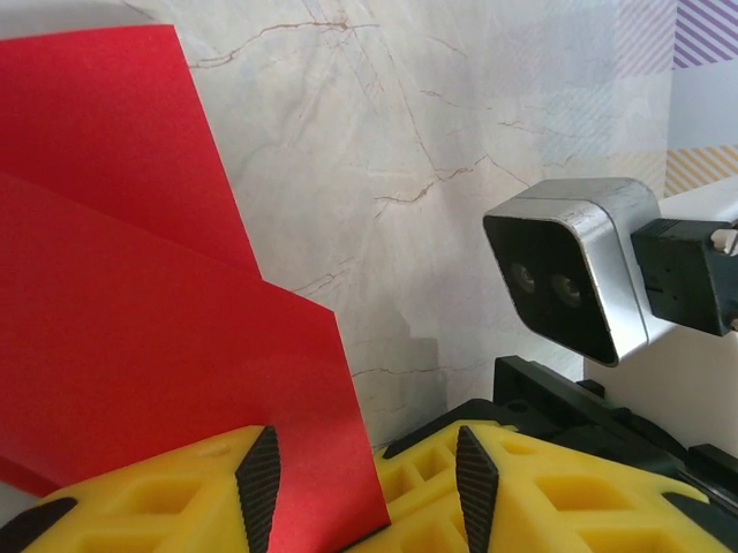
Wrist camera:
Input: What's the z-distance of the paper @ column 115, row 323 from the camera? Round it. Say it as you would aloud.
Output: seven centimetres
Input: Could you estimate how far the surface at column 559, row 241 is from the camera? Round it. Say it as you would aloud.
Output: eleven centimetres
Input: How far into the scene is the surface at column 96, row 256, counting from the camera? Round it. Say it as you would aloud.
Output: seven centimetres
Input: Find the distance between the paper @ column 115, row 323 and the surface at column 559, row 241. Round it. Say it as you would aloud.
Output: nine centimetres
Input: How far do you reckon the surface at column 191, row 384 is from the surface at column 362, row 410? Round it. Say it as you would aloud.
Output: six centimetres
